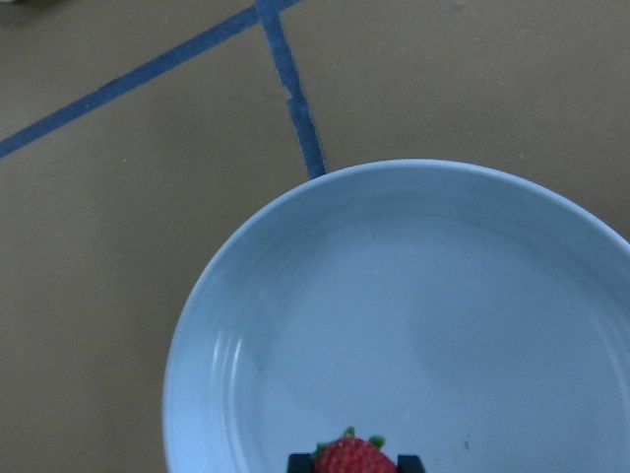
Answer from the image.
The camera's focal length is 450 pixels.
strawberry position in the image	(351, 457)
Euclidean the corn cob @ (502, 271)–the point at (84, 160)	Can't see any corn cob
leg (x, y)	Not visible
